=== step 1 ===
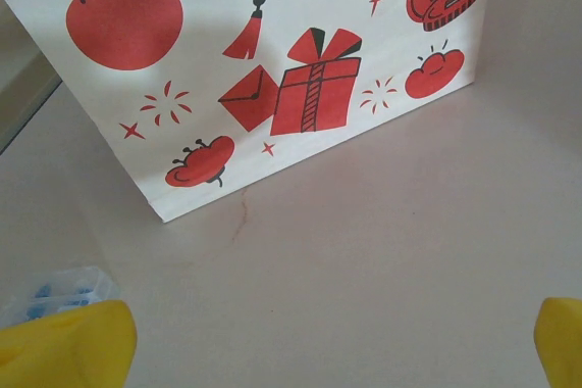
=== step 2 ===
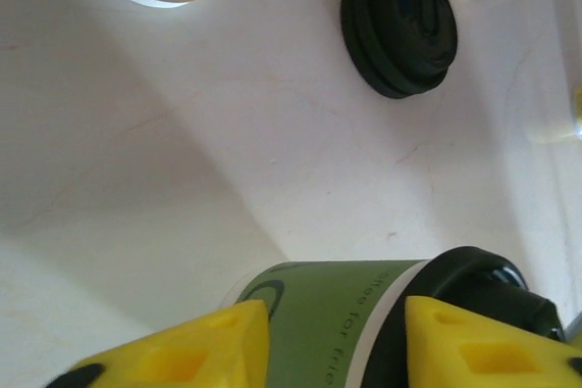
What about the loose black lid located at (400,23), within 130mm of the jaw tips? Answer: No
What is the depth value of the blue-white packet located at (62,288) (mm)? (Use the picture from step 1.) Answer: 180
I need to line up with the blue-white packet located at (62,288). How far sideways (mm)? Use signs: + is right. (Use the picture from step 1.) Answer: -122
